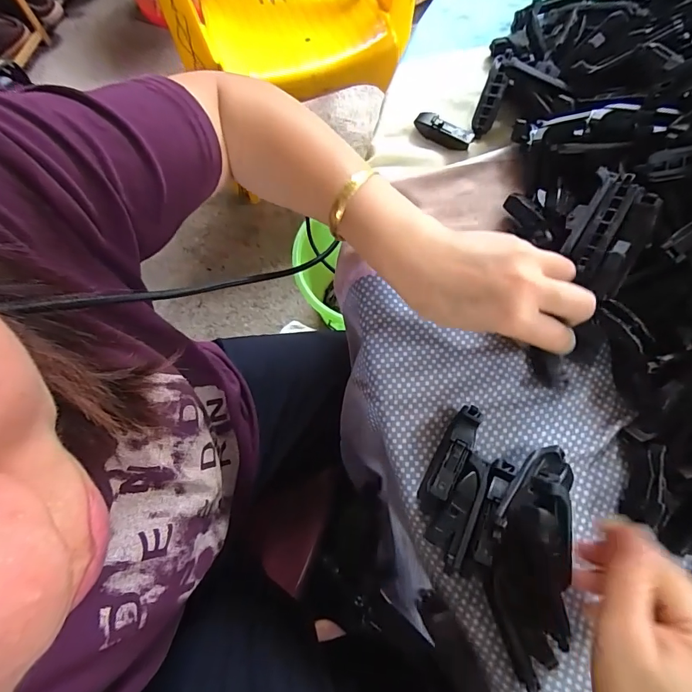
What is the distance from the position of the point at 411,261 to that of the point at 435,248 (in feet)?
0.054

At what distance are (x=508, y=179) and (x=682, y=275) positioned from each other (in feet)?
0.485

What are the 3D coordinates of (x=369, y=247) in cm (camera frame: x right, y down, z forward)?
(1.6, -6.6, 27.6)

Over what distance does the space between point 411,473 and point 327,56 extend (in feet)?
3.535

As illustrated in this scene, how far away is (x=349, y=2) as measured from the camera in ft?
3.377

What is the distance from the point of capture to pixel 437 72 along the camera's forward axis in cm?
39.4

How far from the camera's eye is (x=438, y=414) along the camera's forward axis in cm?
28.9

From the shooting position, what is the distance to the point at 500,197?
338mm

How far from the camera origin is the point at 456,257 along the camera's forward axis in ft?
0.817

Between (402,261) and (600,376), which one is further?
(600,376)

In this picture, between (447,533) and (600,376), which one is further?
(600,376)

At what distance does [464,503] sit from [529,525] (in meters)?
0.039

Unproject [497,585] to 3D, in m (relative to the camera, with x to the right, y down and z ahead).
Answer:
(0.092, 0.145, 0.248)

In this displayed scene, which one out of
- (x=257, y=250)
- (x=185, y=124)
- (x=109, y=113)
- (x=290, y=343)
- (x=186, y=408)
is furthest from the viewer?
(x=257, y=250)

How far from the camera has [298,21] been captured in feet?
3.534

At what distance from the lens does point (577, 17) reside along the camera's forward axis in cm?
34.8

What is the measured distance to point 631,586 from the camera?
194 mm

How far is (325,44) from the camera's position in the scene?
1018 millimetres

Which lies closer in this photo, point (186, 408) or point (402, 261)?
point (402, 261)

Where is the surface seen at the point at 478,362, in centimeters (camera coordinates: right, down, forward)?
(9.8, 1.2, 30.1)

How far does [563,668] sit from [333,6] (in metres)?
1.340

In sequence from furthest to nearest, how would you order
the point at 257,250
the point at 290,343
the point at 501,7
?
the point at 257,250 → the point at 290,343 → the point at 501,7

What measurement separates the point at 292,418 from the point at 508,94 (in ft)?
1.396
